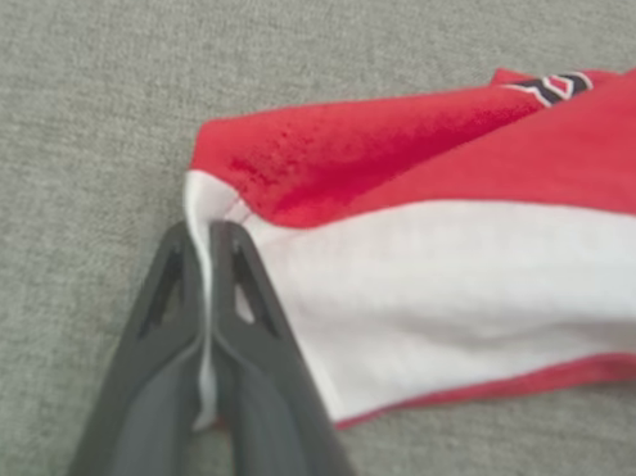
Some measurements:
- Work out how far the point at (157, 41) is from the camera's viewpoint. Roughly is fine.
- I'd estimate 13 cm.
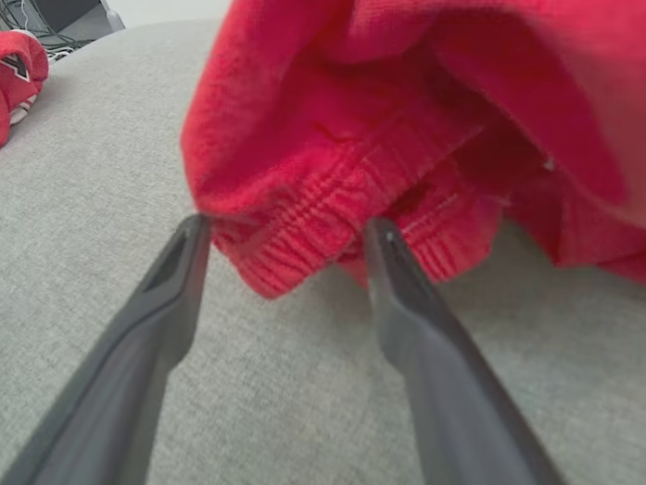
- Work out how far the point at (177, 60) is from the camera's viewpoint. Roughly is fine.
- I'd estimate 36 cm.
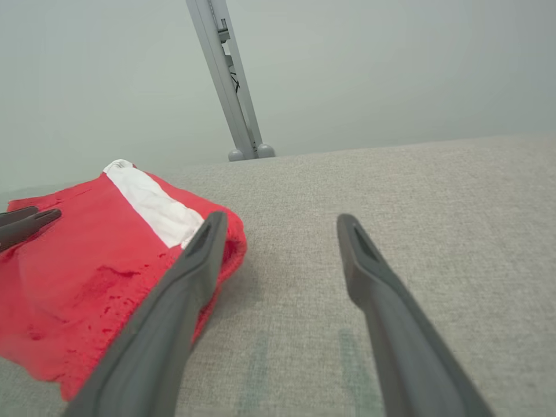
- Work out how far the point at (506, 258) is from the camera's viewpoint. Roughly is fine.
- I'd estimate 17 cm.
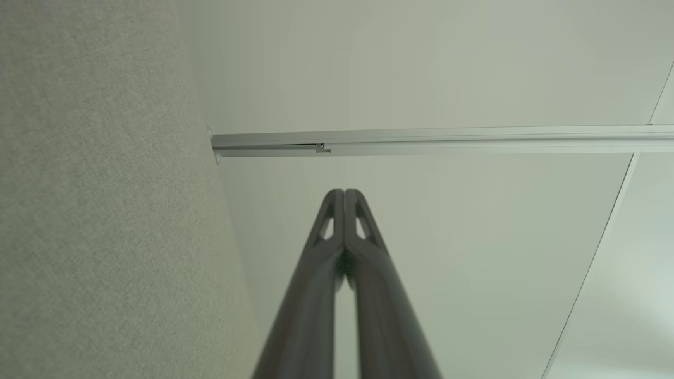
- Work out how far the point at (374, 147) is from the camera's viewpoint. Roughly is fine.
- I'd estimate 70 cm.
